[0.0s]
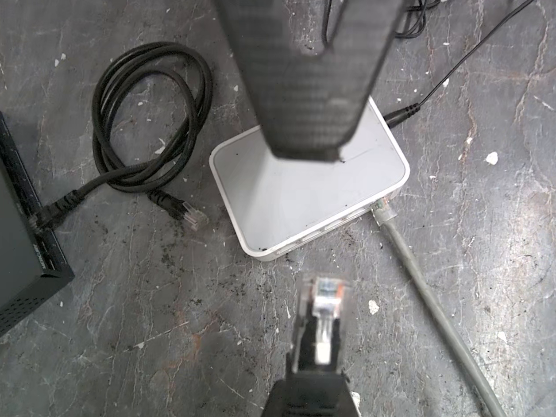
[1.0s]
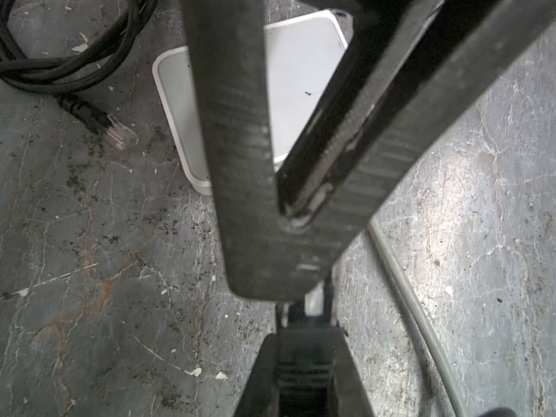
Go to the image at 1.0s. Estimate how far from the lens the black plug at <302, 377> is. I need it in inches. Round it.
The black plug at <302, 377> is at a depth of 3 inches.
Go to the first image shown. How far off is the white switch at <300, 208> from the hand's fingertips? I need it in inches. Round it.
The gap from the gripper tips to the white switch at <300, 208> is around 4 inches.
